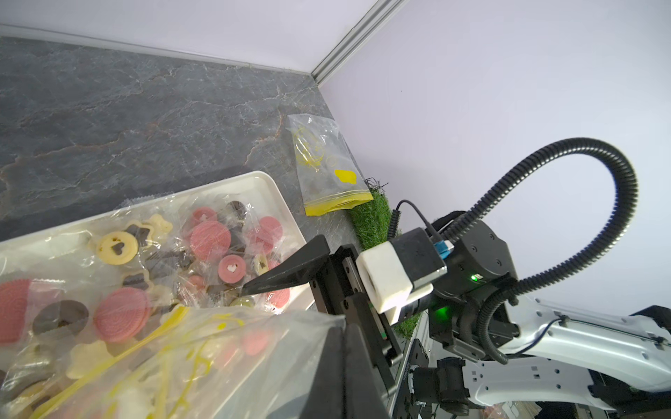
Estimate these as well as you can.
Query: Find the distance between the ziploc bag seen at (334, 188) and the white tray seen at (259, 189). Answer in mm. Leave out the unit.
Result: 150
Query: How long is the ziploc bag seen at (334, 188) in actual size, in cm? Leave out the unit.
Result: 20
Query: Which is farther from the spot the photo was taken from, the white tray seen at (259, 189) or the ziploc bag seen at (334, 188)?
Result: ziploc bag
